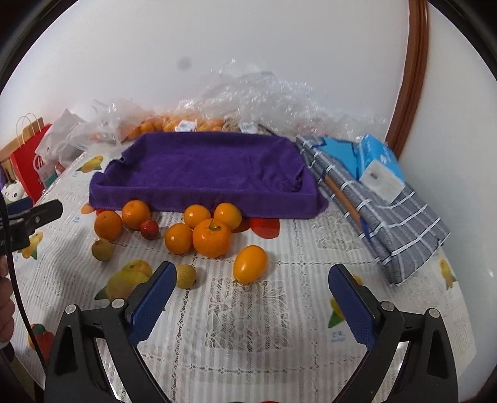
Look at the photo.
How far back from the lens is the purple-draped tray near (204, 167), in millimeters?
Close to 330 millimeters.
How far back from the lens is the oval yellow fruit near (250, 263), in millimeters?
Close to 178 millimeters.
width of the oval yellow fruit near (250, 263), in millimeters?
Just about 32 millimeters.
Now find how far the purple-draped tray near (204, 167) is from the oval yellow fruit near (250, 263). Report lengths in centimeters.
Looks like 21.5 centimeters.
